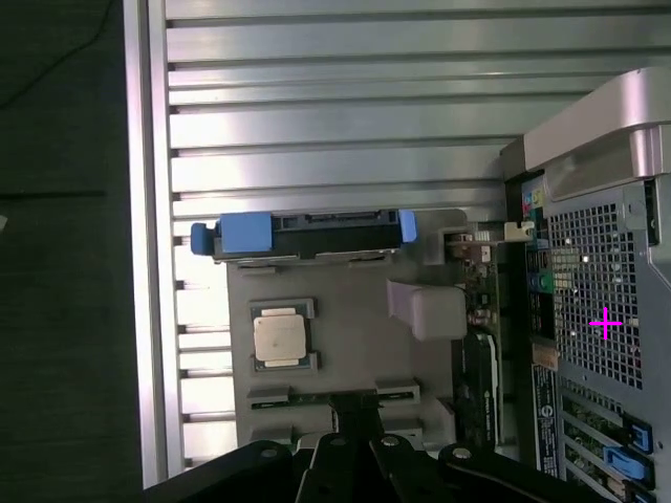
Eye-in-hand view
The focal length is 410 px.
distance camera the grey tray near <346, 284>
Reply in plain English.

The depth of the grey tray near <346, 284> is 36.6 cm.

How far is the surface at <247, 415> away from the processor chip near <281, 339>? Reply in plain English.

distance from the surface at <247, 415> to the processor chip near <281, 339> is roughly 7.8 cm

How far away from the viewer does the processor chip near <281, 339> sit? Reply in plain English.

Along the camera's viewing axis, the processor chip near <281, 339> is 35.0 cm out.

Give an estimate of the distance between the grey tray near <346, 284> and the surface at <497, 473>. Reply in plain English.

Measured in 3D, the distance from the grey tray near <346, 284> to the surface at <497, 473> is 27.7 cm.

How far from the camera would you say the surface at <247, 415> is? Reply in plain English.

The distance between the lens and the surface at <247, 415> is 36.3 cm.

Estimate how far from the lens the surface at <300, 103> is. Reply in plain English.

Seen from the camera, the surface at <300, 103> lies at a depth of 37.9 cm.

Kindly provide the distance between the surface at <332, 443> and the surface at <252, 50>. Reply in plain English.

The straight-line distance between the surface at <332, 443> and the surface at <252, 50> is 37.0 cm.

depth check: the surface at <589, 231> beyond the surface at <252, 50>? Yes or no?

no

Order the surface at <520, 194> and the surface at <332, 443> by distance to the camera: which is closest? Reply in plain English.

Comparing how far the surface at <520, 194> and the surface at <332, 443> are from the camera, the nearer is the surface at <332, 443>.

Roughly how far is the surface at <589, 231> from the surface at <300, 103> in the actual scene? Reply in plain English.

A straight line from the surface at <589, 231> to the surface at <300, 103> would be 26.0 cm long.

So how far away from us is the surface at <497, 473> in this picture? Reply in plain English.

From where the picture was taken, the surface at <497, 473> is about 9.1 cm away.

